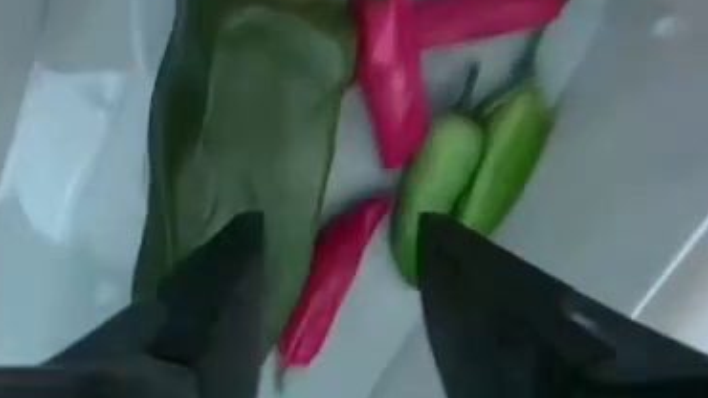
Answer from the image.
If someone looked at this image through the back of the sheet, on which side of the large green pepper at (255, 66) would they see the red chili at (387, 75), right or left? left
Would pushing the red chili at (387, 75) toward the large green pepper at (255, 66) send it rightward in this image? no
